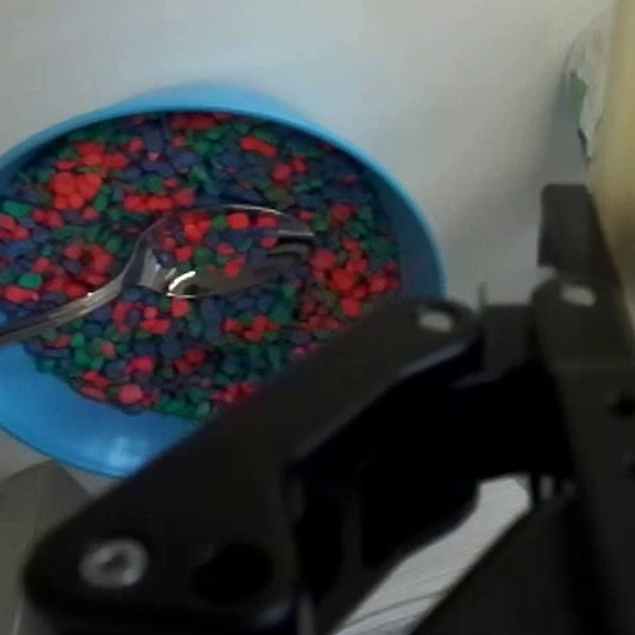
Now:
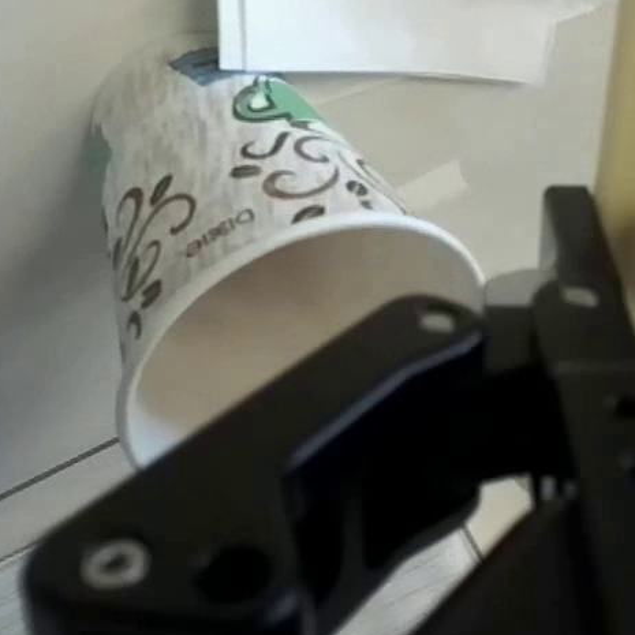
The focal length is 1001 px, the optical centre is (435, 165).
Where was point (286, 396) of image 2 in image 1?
on the gripper
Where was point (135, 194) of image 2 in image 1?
hidden
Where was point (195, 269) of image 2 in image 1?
out of view
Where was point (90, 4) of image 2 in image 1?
out of view
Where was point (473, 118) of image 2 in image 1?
out of view
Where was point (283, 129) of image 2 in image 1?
out of view
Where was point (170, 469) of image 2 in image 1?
on the gripper
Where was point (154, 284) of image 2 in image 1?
hidden
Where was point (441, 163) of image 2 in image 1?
out of view
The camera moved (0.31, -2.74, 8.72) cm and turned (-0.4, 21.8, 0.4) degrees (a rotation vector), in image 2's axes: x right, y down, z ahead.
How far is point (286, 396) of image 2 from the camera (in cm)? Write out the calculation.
Match in image 1: it moves with the camera, so can't triangulate
Estimated depth ≈ 10.6 cm
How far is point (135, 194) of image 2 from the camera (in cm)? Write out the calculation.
Match in image 1: hidden, so can't triangulate
Estimated depth ≈ 24.3 cm
